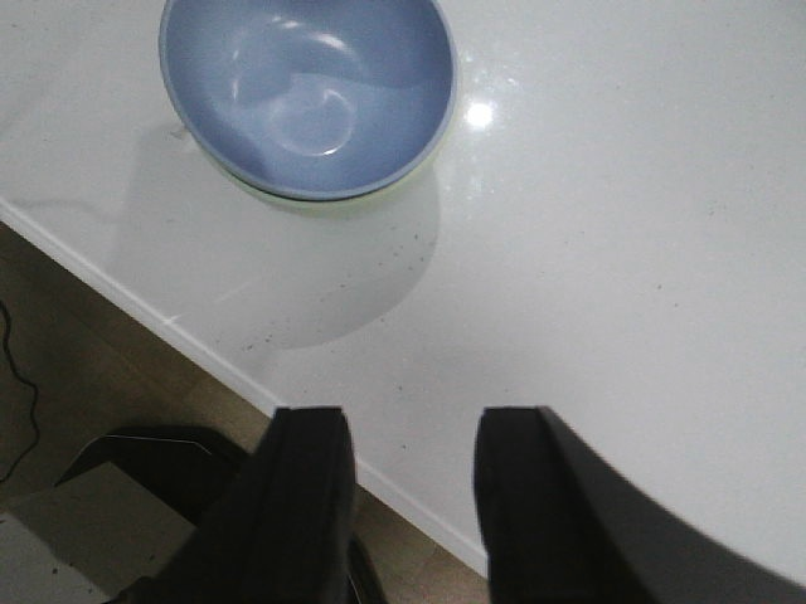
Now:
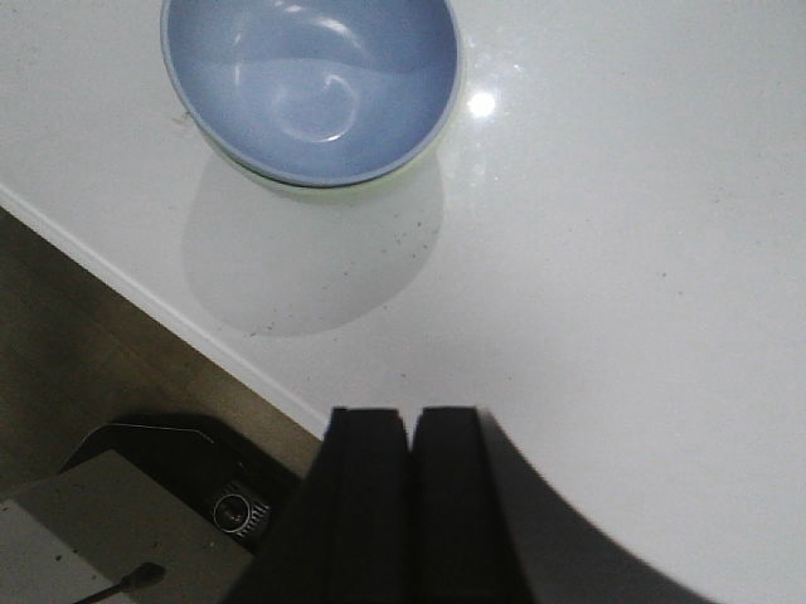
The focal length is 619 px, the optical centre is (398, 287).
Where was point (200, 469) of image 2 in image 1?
[198, 481]
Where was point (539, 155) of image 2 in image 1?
[535, 168]
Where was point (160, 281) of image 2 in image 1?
[158, 293]
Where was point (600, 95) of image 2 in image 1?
[595, 108]
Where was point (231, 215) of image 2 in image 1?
[228, 228]
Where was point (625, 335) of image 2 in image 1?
[621, 347]
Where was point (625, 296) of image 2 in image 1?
[621, 308]
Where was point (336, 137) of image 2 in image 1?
[334, 151]
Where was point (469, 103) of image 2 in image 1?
[465, 117]
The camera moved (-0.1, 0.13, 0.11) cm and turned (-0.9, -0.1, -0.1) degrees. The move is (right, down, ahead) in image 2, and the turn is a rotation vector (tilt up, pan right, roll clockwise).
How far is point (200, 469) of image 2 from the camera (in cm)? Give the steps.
Same point in image 1: (198, 481)
Lens distortion: small
Corrected for the turn = (198, 481) rotated by (0.9, 0.1, 0.1) degrees = (200, 470)
Shift in y = 470 - 469 = 1 px, too small to triangulate
Estimated depth: about 94.5 cm
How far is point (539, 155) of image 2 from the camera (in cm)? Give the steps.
Same point in image 1: (535, 168)
Lens distortion: small
Corrected for the turn = (535, 168) rotated by (0.9, 0.1, 0.1) degrees = (537, 158)
Shift in y = 158 - 155 = 3 px, too small to triangulate
Estimated depth: about 34.9 cm
